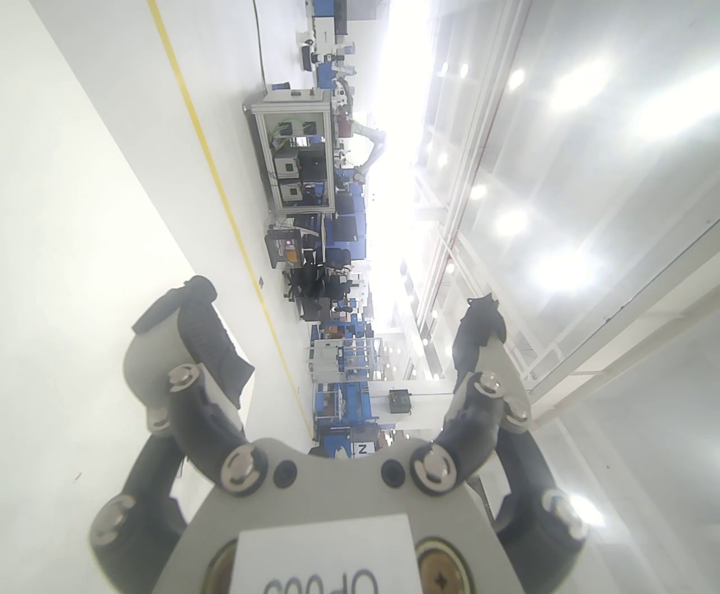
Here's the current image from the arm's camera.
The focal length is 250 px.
How far into the scene is the spot at (385, 40), counting from the camera in cm? Round it. Don't use digits.
=> Four hundred seventy-five centimetres
How far into the scene is the spot at (533, 60), counting from the camera in cm? Round it. Don't use digits.
=> Four hundred fourteen centimetres
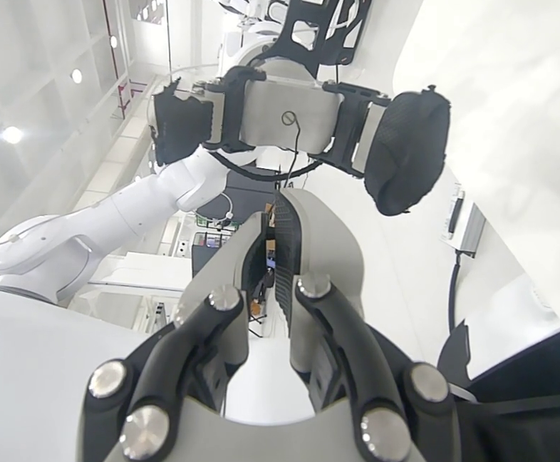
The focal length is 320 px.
How far into the scene is the spot at (466, 114), counting from the camera in cm? Round it. Don't use digits.
=> Forty centimetres
How far into the scene is the spot at (375, 34), counting from the camera in cm? Round it. Don't use digits.
=> Two hundred thirty-six centimetres
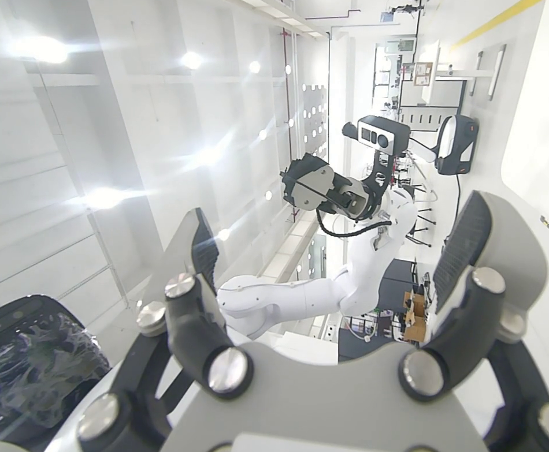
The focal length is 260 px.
How far into the scene is the spot at (533, 415), counting from the camera in cm? Round it. Don't use digits.
=> Six centimetres
How far into the scene is the spot at (235, 120), counting from the camera in cm? Round it. Don't use digits.
=> Five hundred seventy-eight centimetres
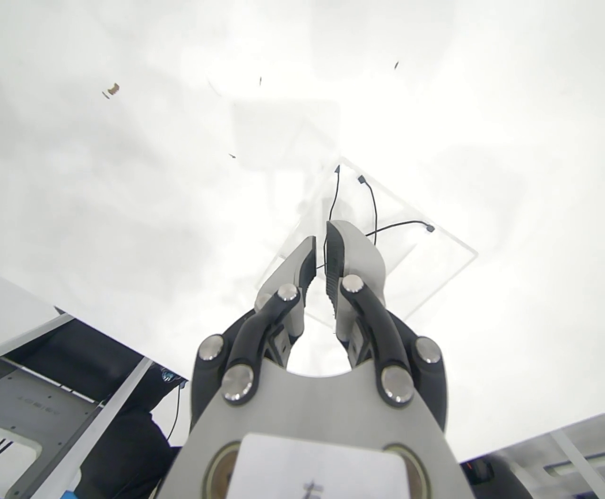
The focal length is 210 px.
How far into the scene is the spot at (161, 252), counting from the camera in cm? Round it. Don't use digits.
=> Eighteen centimetres
How far into the scene is the spot at (224, 53), counting from the camera in cm? Round it. Don't use digits.
=> Twelve centimetres
